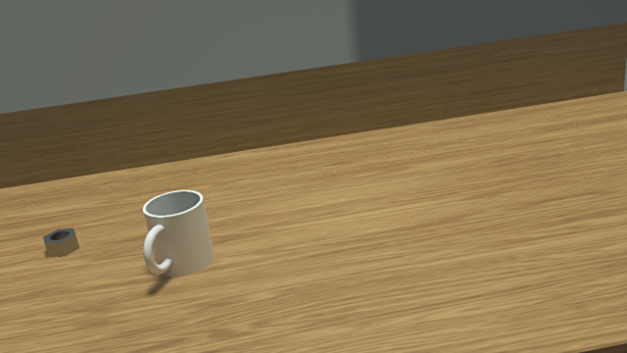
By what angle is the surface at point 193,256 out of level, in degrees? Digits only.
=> 90
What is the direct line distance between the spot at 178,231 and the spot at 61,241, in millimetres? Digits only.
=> 194
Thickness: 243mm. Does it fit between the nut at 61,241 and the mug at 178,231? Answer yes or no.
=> no
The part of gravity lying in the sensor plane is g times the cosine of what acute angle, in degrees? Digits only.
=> 23
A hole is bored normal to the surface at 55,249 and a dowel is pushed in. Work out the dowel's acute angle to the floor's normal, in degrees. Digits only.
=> 90
